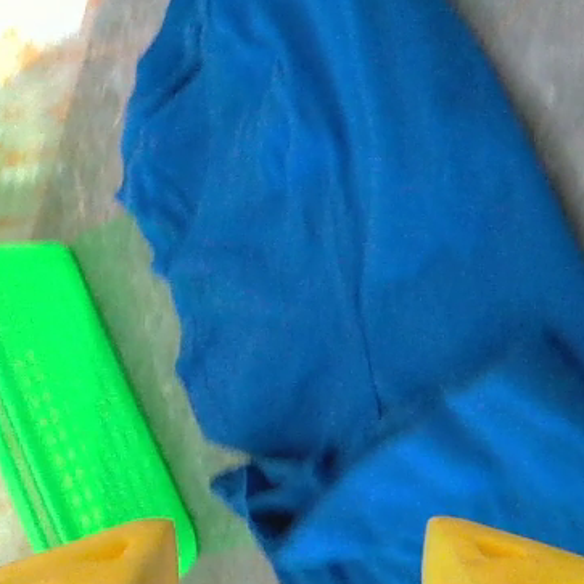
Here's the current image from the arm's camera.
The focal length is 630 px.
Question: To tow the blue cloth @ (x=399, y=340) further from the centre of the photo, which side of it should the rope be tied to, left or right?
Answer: right

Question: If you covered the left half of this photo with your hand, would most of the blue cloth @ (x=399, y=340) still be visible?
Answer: yes

